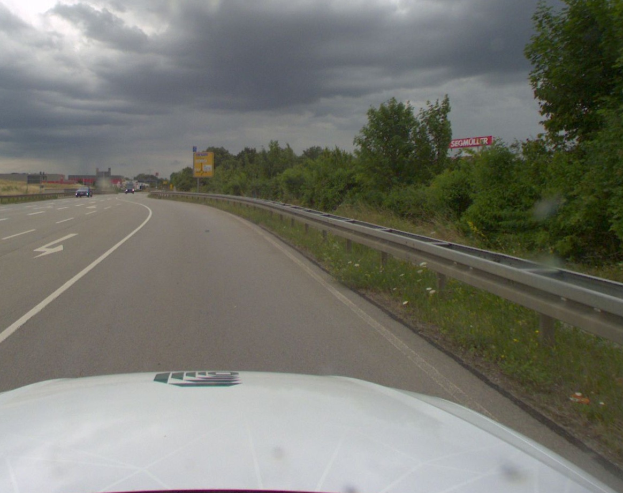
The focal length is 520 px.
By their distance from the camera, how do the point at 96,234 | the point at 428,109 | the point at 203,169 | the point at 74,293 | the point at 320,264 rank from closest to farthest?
1. the point at 74,293
2. the point at 320,264
3. the point at 96,234
4. the point at 428,109
5. the point at 203,169

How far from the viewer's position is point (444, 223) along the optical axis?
14.8 metres

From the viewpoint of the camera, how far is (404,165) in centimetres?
2323

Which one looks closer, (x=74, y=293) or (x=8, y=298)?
(x=8, y=298)

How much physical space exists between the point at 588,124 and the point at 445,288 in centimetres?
730

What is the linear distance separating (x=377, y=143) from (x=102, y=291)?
18.3m

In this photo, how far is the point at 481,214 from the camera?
44.6 ft

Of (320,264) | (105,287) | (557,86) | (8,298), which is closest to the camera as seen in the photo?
(8,298)

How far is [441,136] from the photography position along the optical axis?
21.7m

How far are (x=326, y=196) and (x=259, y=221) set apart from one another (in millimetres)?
7736

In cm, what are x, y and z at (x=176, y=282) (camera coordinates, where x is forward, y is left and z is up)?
(790, 211, -56)

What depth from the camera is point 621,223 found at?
9903mm

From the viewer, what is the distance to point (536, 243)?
11927 millimetres

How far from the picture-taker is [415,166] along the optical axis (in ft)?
69.0

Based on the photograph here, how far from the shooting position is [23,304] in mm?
6110

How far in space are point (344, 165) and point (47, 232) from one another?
17358 mm

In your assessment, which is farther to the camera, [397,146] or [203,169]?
[203,169]

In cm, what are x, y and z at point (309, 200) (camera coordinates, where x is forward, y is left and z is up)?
(2934, 36, 252)

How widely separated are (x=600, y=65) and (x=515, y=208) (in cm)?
354

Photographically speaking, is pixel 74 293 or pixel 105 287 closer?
pixel 74 293

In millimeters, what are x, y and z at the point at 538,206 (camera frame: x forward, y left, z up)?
(12230, -4493, 914)

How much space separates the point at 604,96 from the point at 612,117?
568 mm

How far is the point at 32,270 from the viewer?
8464mm
